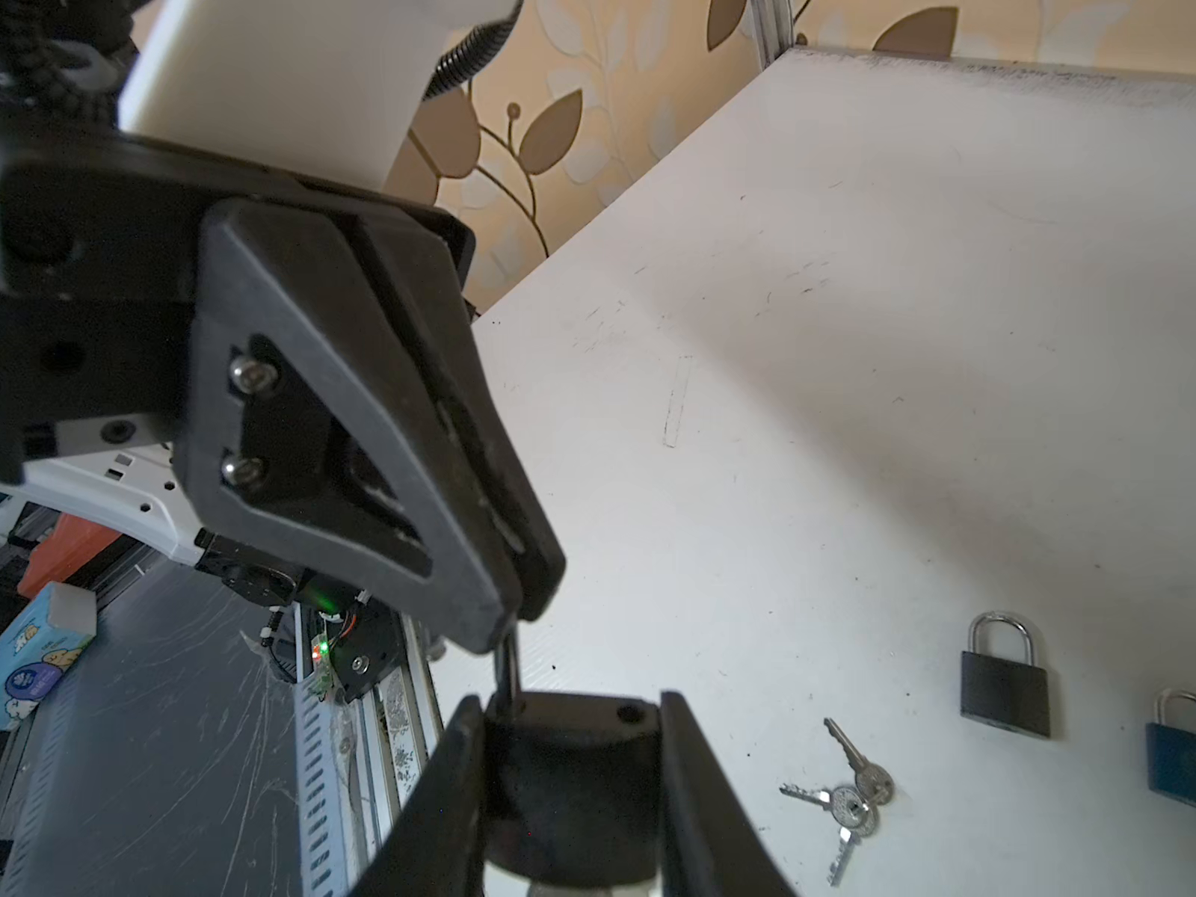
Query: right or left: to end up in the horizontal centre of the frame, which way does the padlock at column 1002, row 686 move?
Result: left
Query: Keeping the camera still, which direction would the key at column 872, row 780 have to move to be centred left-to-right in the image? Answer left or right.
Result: left
